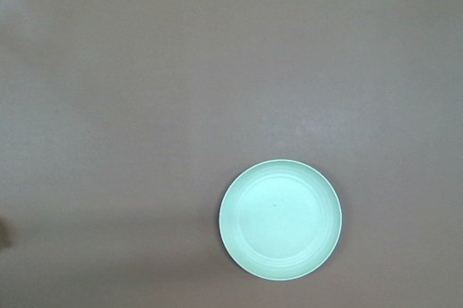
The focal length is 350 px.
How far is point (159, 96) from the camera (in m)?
0.622
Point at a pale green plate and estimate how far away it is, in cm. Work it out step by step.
Pixel: (281, 218)
Edges: (237, 177), (323, 263)
Span in the image = √((323 - 237)² + (263 - 177)²) = 122 px
Real span ≈ 22.4 cm
Distance from the camera = focal length · real span / span in the image = 350 · 22.4 / 122 = 64.3 cm
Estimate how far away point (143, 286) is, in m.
0.662
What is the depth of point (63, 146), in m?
0.630
